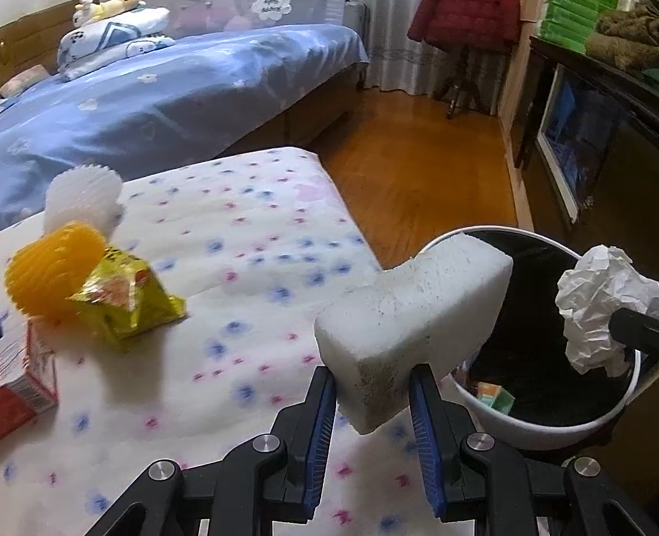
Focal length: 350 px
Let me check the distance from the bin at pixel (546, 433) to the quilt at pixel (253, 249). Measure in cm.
22.2 cm
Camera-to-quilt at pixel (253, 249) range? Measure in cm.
24.5 cm
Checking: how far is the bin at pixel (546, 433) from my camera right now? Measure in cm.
15.7 cm
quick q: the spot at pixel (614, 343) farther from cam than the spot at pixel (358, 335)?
Yep
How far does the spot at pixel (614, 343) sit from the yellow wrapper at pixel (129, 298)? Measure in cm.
25.7 cm
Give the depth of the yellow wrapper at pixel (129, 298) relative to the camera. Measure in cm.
16.0 cm
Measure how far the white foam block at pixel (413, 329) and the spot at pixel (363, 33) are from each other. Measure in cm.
245.2 cm
